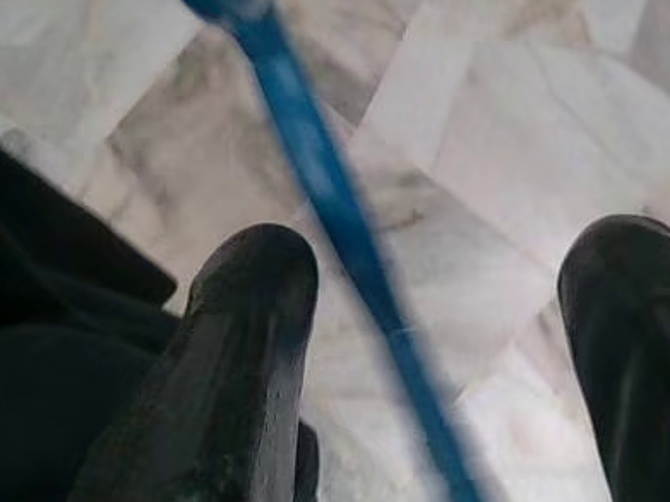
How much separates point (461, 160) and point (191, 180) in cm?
35.0

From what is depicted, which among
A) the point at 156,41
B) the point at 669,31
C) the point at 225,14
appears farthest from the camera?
the point at 156,41

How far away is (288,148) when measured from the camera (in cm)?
10.4

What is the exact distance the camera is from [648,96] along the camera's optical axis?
2.791ft

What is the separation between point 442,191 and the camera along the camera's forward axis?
85.1 cm

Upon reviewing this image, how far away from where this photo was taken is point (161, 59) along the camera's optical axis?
3.193 ft

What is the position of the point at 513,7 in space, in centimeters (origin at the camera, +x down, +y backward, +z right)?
(-33.3, -91.9, 24.6)

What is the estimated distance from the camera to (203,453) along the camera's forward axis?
0.060 metres

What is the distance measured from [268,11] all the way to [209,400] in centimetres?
5.2

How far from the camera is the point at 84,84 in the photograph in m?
0.979

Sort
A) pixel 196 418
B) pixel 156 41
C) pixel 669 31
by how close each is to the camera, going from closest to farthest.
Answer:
pixel 196 418
pixel 669 31
pixel 156 41

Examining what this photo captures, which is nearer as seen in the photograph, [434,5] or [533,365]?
[533,365]

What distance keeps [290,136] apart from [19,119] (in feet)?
3.230

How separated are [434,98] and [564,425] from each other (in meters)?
0.437

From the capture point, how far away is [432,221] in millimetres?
840

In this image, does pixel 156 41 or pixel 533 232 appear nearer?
pixel 533 232

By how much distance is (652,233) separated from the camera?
0.293ft

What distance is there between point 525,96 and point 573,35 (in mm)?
115

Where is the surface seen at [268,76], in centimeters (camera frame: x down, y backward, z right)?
(-2.5, -9.7, -0.9)

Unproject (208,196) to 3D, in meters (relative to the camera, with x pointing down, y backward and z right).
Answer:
(-0.070, -0.897, -0.159)

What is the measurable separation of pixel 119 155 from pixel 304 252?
2.919 feet

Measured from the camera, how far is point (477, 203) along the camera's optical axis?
2.754ft

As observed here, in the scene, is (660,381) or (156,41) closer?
(660,381)
